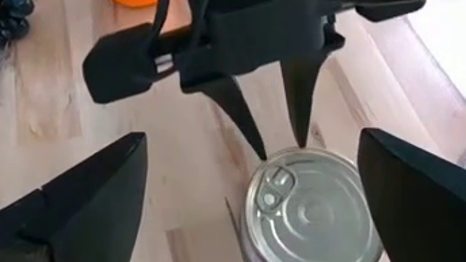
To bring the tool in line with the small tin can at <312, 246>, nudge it right.
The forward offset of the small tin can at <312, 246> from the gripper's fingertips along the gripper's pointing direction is 10 cm.
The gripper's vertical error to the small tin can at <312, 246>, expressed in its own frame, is 12 cm down.
